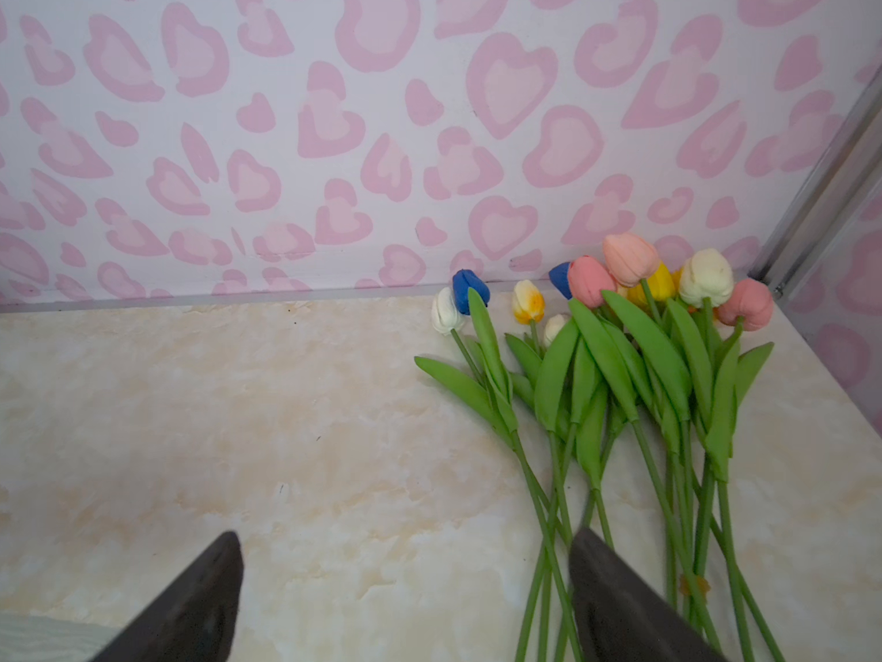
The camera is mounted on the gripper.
[request] Hey, is the flowers at pixel 630,372 within 65 cm of your fingertips right now? (yes/no)
[reply] Yes
